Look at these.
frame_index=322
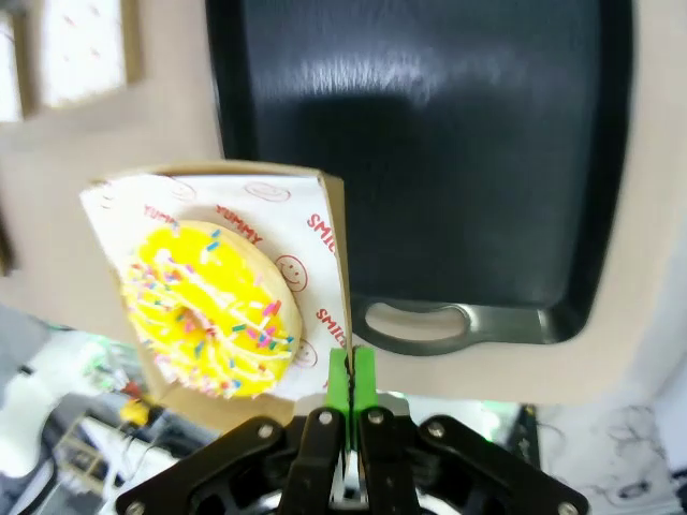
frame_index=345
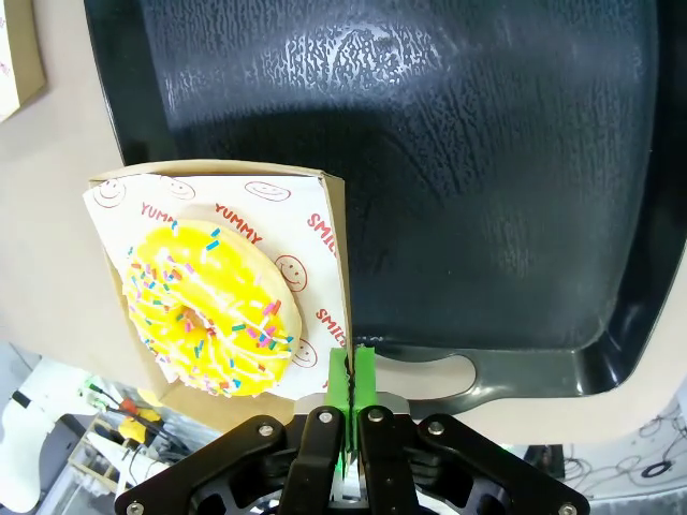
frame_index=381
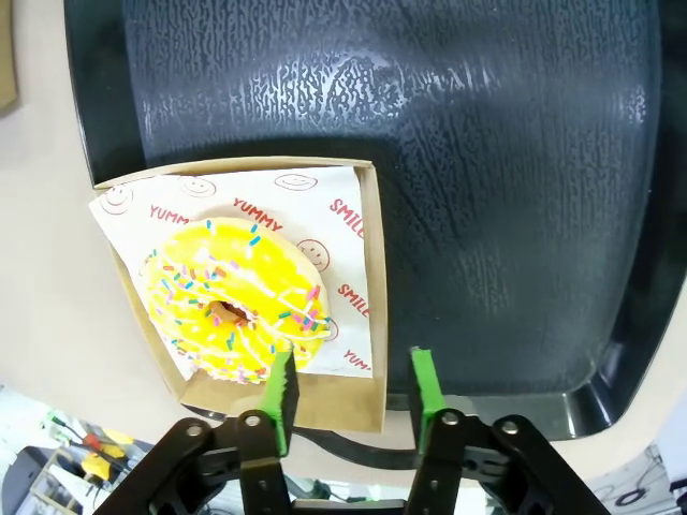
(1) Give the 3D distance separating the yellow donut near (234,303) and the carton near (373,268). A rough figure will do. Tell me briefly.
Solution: About 6 cm.
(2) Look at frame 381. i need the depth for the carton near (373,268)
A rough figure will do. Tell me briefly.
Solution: Roughly 16 cm from the viewpoint.
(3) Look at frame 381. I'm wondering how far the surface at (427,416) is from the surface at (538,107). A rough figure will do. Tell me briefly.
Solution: Approximately 13 cm.
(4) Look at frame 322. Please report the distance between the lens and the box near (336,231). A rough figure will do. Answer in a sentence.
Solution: It's about 13 cm away.
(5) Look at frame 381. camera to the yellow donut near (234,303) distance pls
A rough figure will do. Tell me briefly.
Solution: About 16 cm from the camera.
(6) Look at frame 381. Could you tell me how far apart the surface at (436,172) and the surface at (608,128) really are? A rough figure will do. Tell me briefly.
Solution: ~8 cm
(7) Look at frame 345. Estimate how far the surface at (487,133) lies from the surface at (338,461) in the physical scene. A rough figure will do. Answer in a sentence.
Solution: My estimate is 14 cm.
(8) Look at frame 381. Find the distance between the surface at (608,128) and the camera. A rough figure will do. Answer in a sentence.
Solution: It's about 14 cm away.
